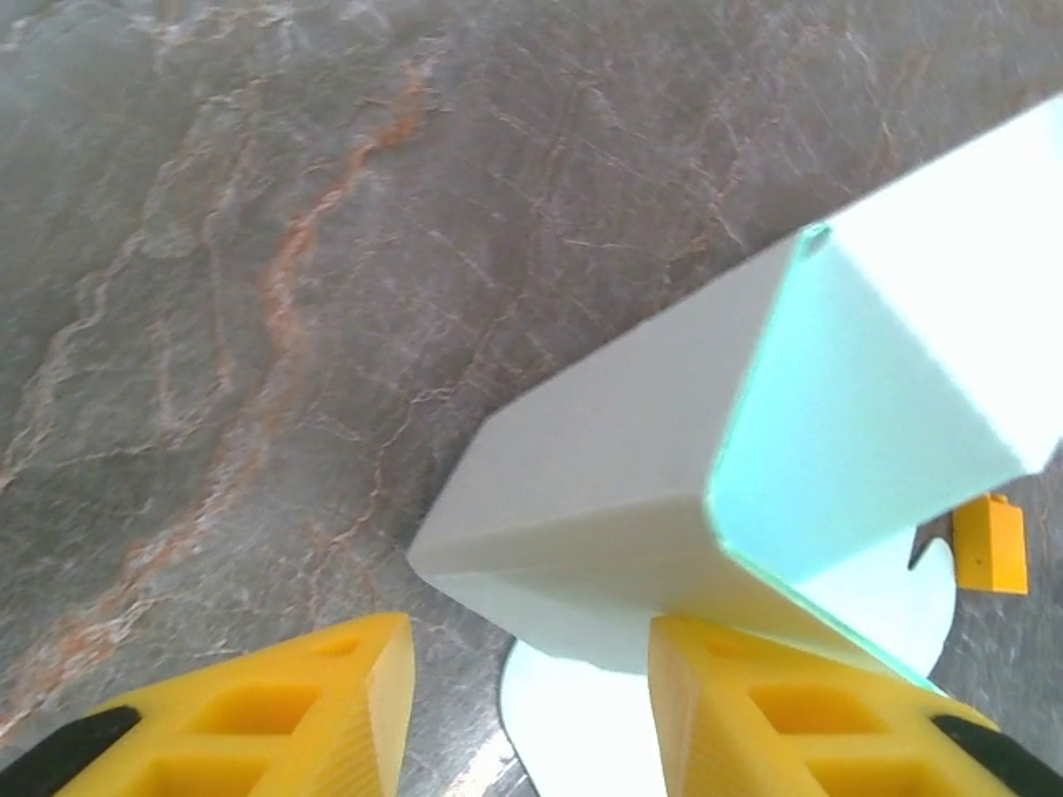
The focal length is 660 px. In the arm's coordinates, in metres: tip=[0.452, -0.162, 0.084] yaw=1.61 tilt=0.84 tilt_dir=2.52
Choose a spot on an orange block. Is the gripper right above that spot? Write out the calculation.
Orange block: at (987, 523)
Where the gripper would land: (369, 599)
Error right in the image ≈ 0.273 m
Error up in the image ≈ 0.012 m
Image right, in the arm's axes = (cos(yaw), sin(yaw)) = (cos(1.61), sin(1.61)) = (-0.039, 0.999)
Image up, in the arm's axes = (-sin(yaw), cos(yaw)) = (-0.999, -0.039)
Move = error right * image right + error up * image up = 0.273 * (-0.039, 0.999) + 0.012 * (-0.999, -0.039) = (-0.023, 0.272) m
Target = tip + move = (0.452, -0.162) + (-0.023, 0.272) = (0.429, 0.110) m
Distance to move = sqrt((-0.023)^2 + 0.272^2) = 0.273 m
Lined up (within 0.02 m)? 0.273 >= 0.02, so no
